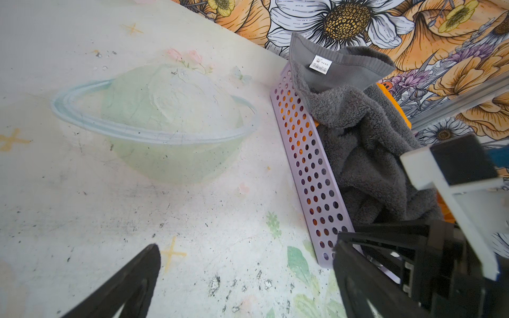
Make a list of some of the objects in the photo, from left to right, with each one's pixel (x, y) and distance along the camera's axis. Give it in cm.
- purple plastic basket: [326, 214], 25.0 cm
- gray towel: [363, 137], 27.2 cm

